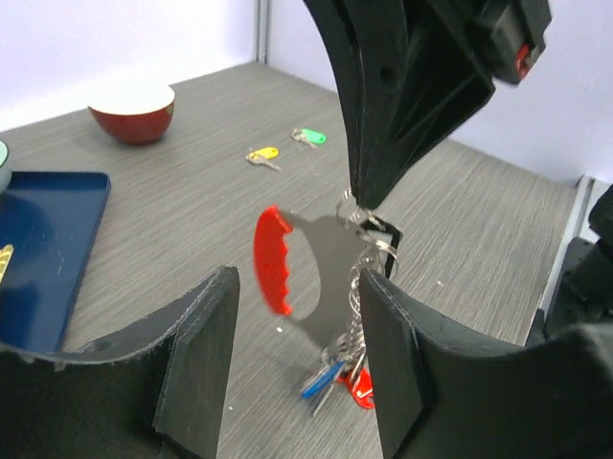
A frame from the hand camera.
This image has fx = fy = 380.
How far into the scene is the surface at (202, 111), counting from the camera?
64.6 centimeters
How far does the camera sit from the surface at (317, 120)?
67.3 centimeters
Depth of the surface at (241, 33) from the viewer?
83.3 centimeters
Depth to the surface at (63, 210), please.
42.3 centimeters
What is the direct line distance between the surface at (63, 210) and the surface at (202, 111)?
30.5 centimeters
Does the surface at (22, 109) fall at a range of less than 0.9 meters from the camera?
yes
